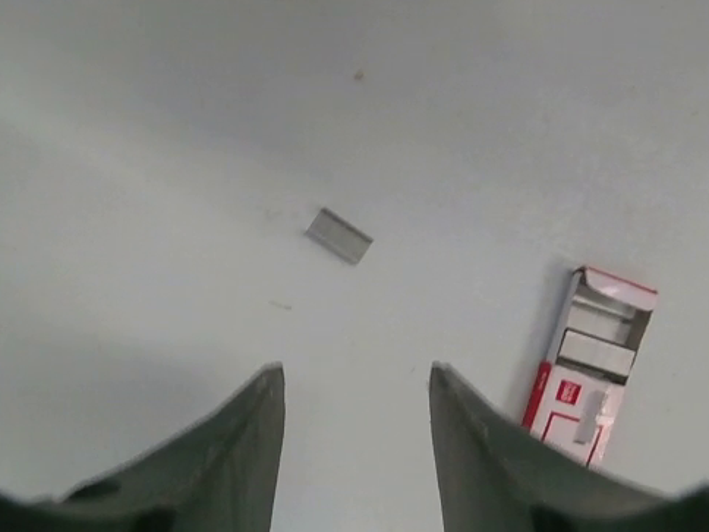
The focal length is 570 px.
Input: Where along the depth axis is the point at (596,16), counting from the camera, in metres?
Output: It's 0.262 metres away.
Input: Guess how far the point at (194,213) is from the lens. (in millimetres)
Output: Looks like 248 millimetres.
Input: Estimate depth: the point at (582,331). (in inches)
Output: I'd estimate 10.5 inches.
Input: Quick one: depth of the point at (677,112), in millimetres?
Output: 269 millimetres or so.
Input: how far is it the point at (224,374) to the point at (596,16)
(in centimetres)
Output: Around 23.3 centimetres.
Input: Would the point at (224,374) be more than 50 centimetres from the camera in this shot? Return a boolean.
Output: False
